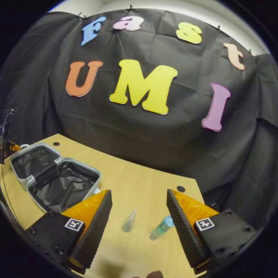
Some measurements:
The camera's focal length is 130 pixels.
* **farther target (the teal bottle at column 162, row 228, point column 204, row 183):** point column 204, row 183
* **distance from camera to point column 188, row 110:** 64.7 cm
* **point column 123, row 183 depth value:** 56.8 cm
* **further back: point column 58, row 140 or point column 242, row 120:** point column 58, row 140
